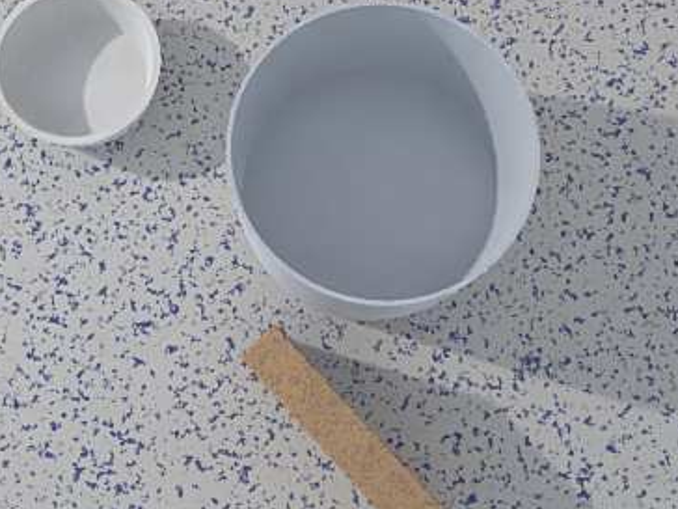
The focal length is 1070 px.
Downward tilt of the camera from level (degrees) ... 81°
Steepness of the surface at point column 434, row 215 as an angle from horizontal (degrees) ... 0°
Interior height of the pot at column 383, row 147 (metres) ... 0.08m
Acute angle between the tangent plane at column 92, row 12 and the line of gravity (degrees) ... 15°
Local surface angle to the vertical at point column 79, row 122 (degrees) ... 90°
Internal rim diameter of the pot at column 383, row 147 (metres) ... 0.12m
